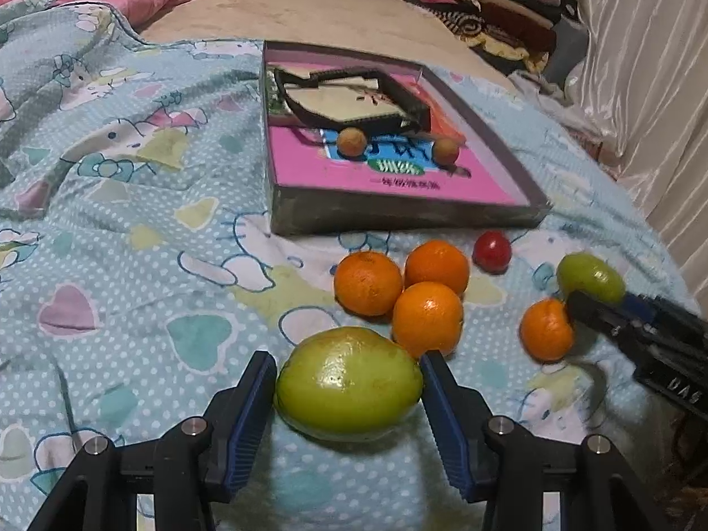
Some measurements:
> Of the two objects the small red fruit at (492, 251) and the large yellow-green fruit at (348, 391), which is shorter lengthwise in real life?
small red fruit
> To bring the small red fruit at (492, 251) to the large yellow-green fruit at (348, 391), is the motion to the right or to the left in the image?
left
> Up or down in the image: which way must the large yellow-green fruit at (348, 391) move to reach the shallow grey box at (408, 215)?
up
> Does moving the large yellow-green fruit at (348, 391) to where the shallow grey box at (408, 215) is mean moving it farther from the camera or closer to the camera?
farther
